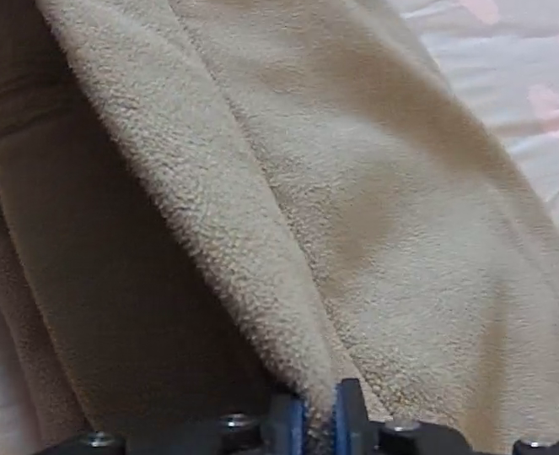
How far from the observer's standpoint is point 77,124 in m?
0.214

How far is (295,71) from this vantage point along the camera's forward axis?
0.846ft

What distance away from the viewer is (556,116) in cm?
58.3

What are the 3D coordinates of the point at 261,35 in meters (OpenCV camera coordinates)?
(-0.008, -0.078, 0.252)

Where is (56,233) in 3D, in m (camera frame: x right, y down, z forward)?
(-0.076, 0.002, 0.206)

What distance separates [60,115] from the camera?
0.215 m

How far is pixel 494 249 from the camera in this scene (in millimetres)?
301

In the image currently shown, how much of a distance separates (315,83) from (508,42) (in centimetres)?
43.5

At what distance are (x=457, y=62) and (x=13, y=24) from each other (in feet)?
1.377

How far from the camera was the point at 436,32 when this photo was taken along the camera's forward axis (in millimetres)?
549

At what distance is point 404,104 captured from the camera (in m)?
0.299

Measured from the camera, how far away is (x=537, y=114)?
0.564 m

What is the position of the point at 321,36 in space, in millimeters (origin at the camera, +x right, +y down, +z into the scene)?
(18, -86, 279)

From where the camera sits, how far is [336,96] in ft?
0.889
